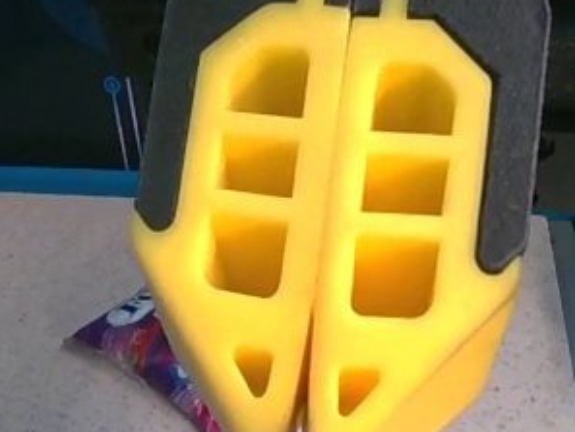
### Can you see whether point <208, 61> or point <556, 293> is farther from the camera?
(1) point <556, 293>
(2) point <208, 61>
1

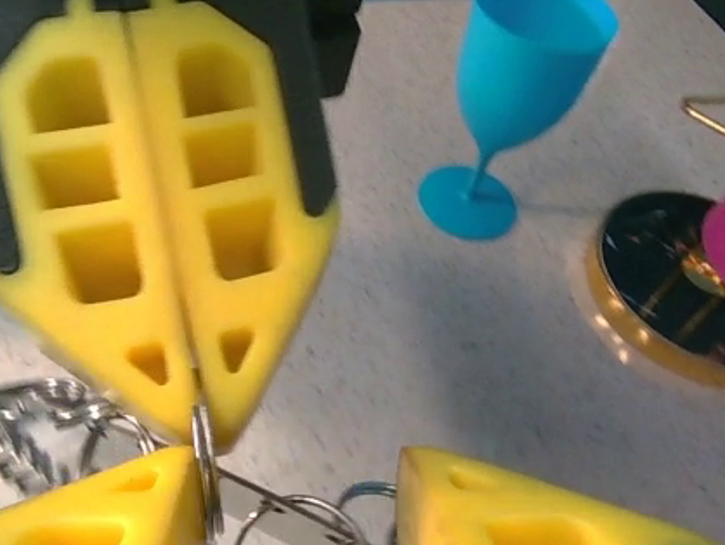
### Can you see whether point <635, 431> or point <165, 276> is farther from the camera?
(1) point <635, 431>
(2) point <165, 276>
1

